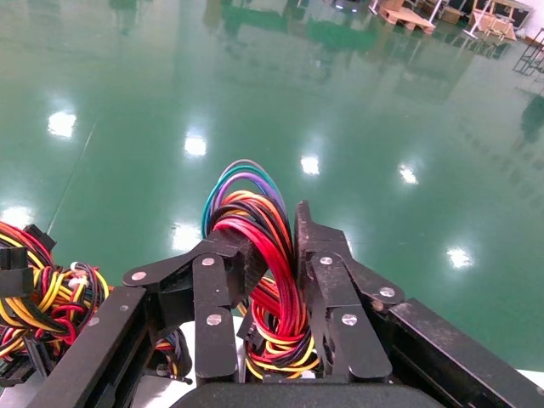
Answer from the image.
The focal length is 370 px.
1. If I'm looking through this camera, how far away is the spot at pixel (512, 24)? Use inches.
200.2 in
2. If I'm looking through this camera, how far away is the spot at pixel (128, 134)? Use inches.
69.6 in
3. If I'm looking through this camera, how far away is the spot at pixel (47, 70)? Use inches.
77.4 in
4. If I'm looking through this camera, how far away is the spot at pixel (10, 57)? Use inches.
77.2 in
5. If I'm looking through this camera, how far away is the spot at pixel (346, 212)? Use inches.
71.8 in
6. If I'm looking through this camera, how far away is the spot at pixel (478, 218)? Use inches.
80.6 in
